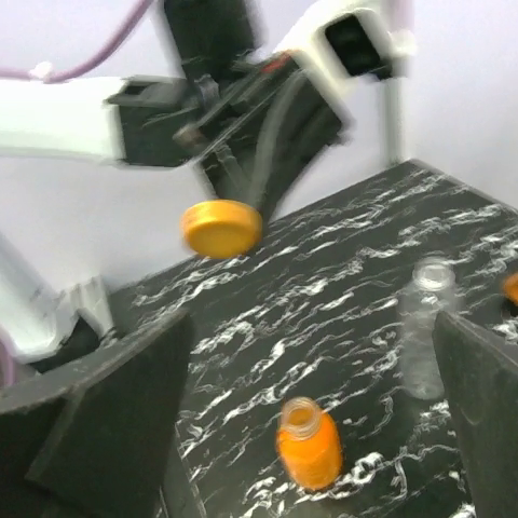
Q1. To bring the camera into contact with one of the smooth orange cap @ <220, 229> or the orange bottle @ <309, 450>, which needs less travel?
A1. the smooth orange cap

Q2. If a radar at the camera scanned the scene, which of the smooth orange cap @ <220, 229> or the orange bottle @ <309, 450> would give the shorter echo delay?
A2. the smooth orange cap

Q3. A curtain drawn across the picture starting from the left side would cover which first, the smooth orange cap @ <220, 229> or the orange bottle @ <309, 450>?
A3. the smooth orange cap

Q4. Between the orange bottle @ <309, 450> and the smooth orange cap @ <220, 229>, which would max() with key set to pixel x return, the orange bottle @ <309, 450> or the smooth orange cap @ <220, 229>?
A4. the orange bottle

